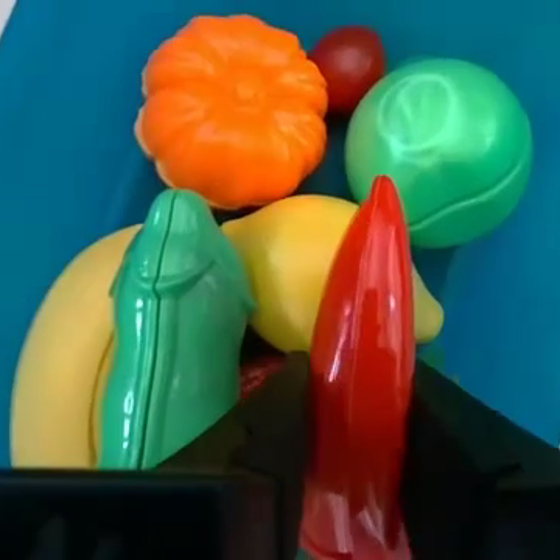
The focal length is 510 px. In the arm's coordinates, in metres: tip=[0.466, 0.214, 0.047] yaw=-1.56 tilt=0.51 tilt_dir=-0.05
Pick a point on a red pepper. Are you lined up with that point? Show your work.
Red pepper: at (363, 343)
Spot straight below the gripper: (348, 373)
Gap right in the picture ≈ -0.001 m
Gap up in the picture ≈ 0.005 m
Picture right, in the arm's axes = (cos(yaw), sin(yaw)) = (cos(-1.56), sin(-1.56)) = (0.011, -1.000)
Picture up, in the arm's axes = (-sin(yaw), cos(yaw)) = (1.000, 0.011)
Move = gap right · picture right + gap up · picture up = -0.001 · (0.011, -1.000) + 0.005 · (1.000, 0.011) = (0.005, 0.001) m
Target = tip + move = (0.466, 0.214) + (0.005, 0.001) = (0.471, 0.215) m
Length of the move = √(0.005² + 0.001²) = 0.005 m
Lined up (within 0.02 m)? 0.005 < 0.02, so yes
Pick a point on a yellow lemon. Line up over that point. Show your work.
Yellow lemon: at (283, 266)
Spot straight below the gripper: (348, 373)
Gap right in the picture ≈ -0.014 m
Gap up in the picture ≈ 0.025 m
Picture right, in the arm's axes = (cos(yaw), sin(yaw)) = (cos(-1.56), sin(-1.56)) = (0.011, -1.000)
Picture up, in the arm's axes = (-sin(yaw), cos(yaw)) = (1.000, 0.011)
Move = gap right · picture right + gap up · picture up = -0.014 · (0.011, -1.000) + 0.025 · (1.000, 0.011) = (0.025, 0.014) m
Target = tip + move = (0.466, 0.214) + (0.025, 0.014) = (0.491, 0.228) m
Length of the move = √(0.025² + 0.014²) = 0.029 m
Lined up before the move (within 0.02 m)? 0.029 ≥ 0.02, so no
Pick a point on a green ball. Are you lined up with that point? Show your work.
Green ball: at (437, 148)
Spot straight below the gripper: (348, 373)
Gap right in the picture ≈ 0.022 m
Gap up in the picture ≈ 0.052 m
Picture right, in the arm's axes = (cos(yaw), sin(yaw)) = (cos(-1.56), sin(-1.56)) = (0.011, -1.000)
Picture up, in the arm's axes = (-sin(yaw), cos(yaw)) = (1.000, 0.011)
Move = gap right · picture right + gap up · picture up = 0.022 · (0.011, -1.000) + 0.052 · (1.000, 0.011) = (0.052, -0.021) m
Target = tip + move = (0.466, 0.214) + (0.052, -0.021) = (0.518, 0.193) m
Length of the move = √(0.052² + (-0.021)²) = 0.056 m
Lined up (within 0.02 m)? 0.056 ≥ 0.02, so no
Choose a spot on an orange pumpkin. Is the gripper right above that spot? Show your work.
Orange pumpkin: at (235, 106)
Spot straight below the gripper: (348, 373)
Gap right in the picture ≈ -0.026 m
Gap up in the picture ≈ 0.064 m
Picture right, in the arm's axes = (cos(yaw), sin(yaw)) = (cos(-1.56), sin(-1.56)) = (0.011, -1.000)
Picture up, in the arm's axes = (-sin(yaw), cos(yaw)) = (1.000, 0.011)
Move = gap right · picture right + gap up · picture up = -0.026 · (0.011, -1.000) + 0.064 · (1.000, 0.011) = (0.064, 0.027) m
Target = tip + move = (0.466, 0.214) + (0.064, 0.027) = (0.530, 0.241) m
Length of the move = √(0.064² + 0.027²) = 0.069 m
Lined up (within 0.02 m)? 0.069 ≥ 0.02, so no
